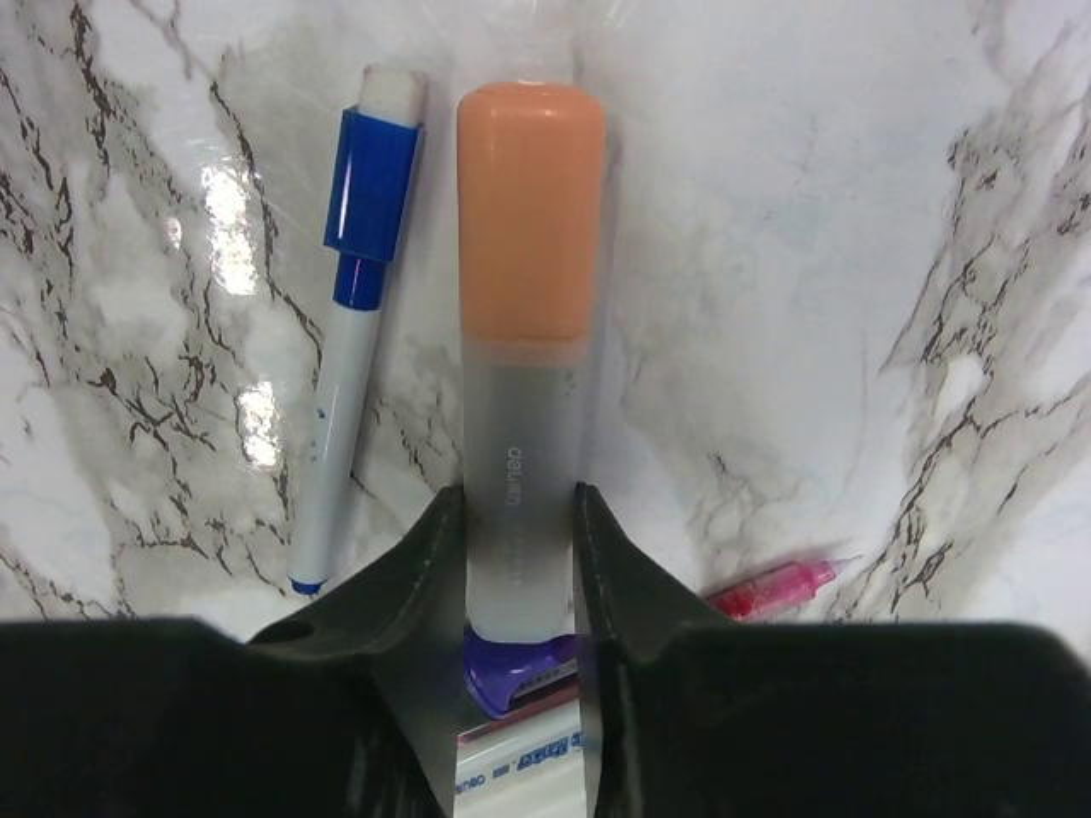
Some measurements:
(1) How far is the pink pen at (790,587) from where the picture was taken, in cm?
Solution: The pink pen at (790,587) sits about 16.3 centimetres away.
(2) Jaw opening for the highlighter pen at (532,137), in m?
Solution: 0.022 metres
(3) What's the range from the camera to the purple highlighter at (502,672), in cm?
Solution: It's roughly 16.1 centimetres from the lens.
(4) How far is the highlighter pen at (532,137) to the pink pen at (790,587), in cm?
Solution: approx 12.1 centimetres
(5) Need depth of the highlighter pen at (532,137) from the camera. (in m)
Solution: 0.101 metres, roughly.
